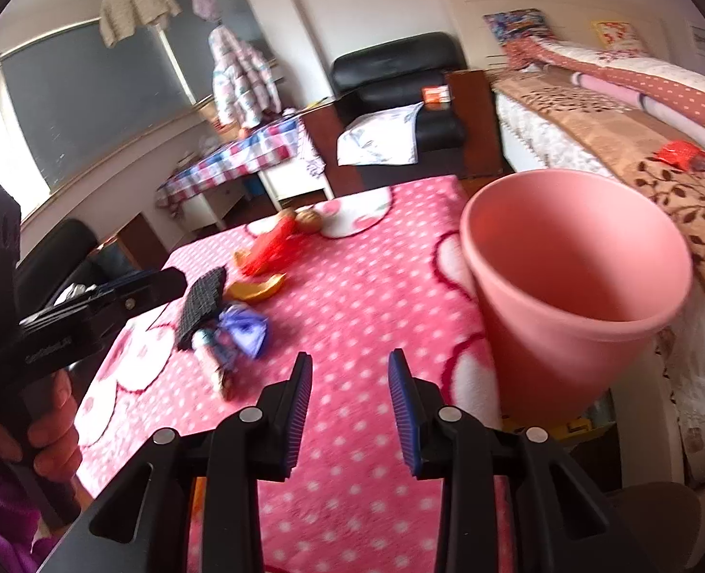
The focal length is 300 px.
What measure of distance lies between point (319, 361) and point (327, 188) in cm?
146.5

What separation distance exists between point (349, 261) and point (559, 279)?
0.272 metres

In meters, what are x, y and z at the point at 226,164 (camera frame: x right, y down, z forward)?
(-0.755, -0.731, 1.556)

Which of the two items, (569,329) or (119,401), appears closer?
(569,329)

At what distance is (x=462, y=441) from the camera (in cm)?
6.6

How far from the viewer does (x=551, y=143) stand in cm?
58.8

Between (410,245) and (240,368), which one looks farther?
(410,245)

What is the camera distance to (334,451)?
16.8cm

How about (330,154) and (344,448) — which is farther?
(330,154)

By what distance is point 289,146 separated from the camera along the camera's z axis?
56.29 inches

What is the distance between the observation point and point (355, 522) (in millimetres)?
127

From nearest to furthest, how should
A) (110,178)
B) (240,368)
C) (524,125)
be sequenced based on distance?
1. (240,368)
2. (524,125)
3. (110,178)

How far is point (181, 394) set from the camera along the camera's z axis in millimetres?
247

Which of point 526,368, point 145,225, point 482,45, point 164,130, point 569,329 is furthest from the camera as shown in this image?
point 164,130

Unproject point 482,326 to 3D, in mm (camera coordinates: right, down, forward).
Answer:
(93, 29, 196)

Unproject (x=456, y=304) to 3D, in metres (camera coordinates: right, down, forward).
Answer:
(0.078, 0.014, 0.211)

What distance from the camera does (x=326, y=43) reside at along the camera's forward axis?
150.5 cm

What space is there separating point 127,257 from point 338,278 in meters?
1.167

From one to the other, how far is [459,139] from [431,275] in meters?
1.212

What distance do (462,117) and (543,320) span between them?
1.290m

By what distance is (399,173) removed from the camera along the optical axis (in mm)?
1384

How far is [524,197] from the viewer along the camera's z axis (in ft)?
0.900

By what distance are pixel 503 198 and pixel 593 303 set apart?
0.639 ft
